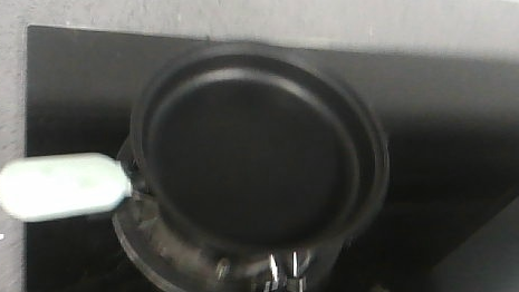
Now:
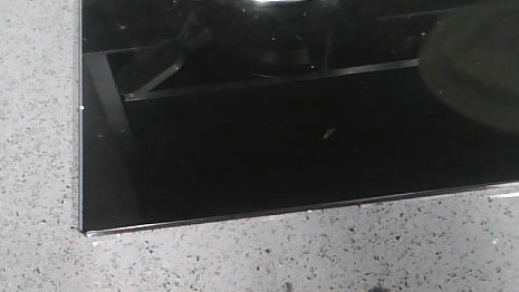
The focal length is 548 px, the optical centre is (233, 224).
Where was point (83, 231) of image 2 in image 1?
out of view
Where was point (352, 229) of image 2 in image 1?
out of view
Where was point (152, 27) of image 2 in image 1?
out of view
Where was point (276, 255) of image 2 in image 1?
out of view
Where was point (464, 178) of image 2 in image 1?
out of view
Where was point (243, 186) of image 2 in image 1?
out of view
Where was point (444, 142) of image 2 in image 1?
out of view
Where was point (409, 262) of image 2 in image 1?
out of view
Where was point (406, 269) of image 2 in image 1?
out of view
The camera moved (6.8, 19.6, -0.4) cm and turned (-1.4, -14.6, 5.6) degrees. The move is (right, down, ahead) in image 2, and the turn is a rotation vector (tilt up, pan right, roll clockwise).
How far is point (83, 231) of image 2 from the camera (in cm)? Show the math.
In image 1: out of view, so can't triangulate
Estimated depth ≈ 30.8 cm
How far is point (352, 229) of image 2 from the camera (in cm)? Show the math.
In image 1: out of view, so can't triangulate
Estimated depth ≈ 30.3 cm
